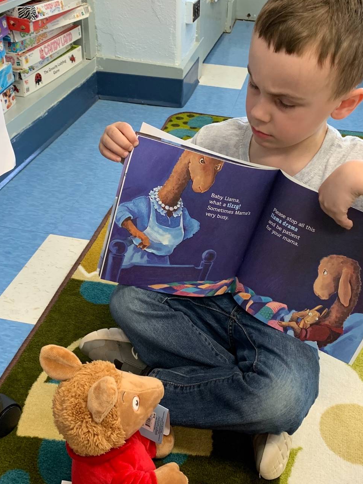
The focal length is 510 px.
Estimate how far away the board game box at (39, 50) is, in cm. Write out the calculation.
Edges: (7, 61), (80, 30)
Actual span ≈ 22.2 cm
Apparent span = √((80 - 7)² + (61 - 30)²) = 79 px
Depth = focal length · actual span / apparent span = 510 · 22.2 / 79 = 143.3 cm
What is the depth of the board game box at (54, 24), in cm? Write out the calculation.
Edges: (7, 25), (91, 11)
Actual span ≈ 24.0 cm
Apparent span = √((91 - 7)² + (25 - 11)²) = 85 px
Depth = focal length · actual span / apparent span = 510 · 24.0 / 85 = 144.0 cm
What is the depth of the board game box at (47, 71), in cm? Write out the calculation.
Edges: (15, 89), (82, 53)
Actual span ≈ 22.0 cm
Apparent span = √((82 - 15)² + (89 - 53)²) = 76 px
Depth = focal length · actual span / apparent span = 510 · 22.0 / 76 = 147.6 cm
